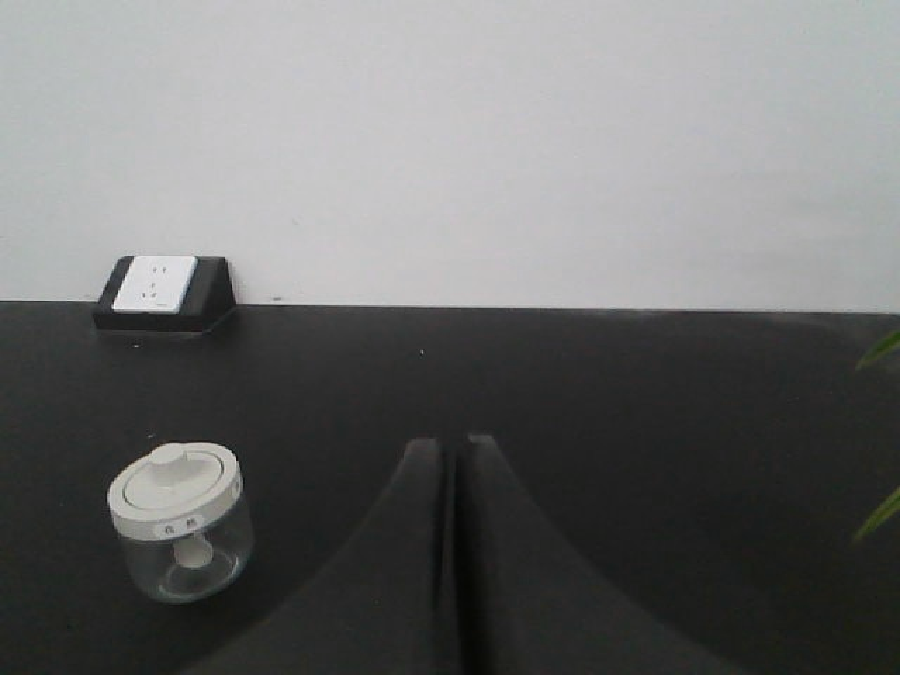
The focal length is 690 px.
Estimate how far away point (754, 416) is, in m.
0.63
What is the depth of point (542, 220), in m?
0.82
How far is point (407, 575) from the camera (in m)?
0.08
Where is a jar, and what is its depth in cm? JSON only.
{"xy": [179, 512], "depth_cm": 42.5}
